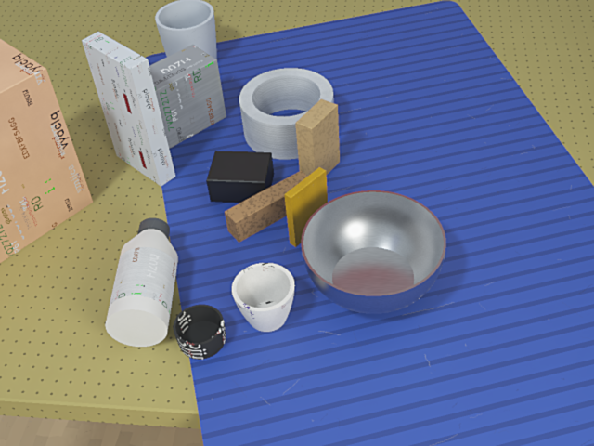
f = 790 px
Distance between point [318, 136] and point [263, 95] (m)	0.135
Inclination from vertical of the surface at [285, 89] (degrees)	0
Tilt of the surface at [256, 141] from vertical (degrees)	0
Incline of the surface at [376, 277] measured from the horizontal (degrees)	0
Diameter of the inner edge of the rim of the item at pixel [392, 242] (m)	0.123
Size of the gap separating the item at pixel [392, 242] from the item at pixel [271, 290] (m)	0.014
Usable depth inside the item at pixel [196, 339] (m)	0.020
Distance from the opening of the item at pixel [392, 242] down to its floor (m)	0.050
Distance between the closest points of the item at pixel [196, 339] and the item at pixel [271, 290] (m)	0.016
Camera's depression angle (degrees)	45
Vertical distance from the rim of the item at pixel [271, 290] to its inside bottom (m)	0.039
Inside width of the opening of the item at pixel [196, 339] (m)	0.040
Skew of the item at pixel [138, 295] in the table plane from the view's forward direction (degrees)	4
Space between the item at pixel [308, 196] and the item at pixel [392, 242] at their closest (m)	0.023
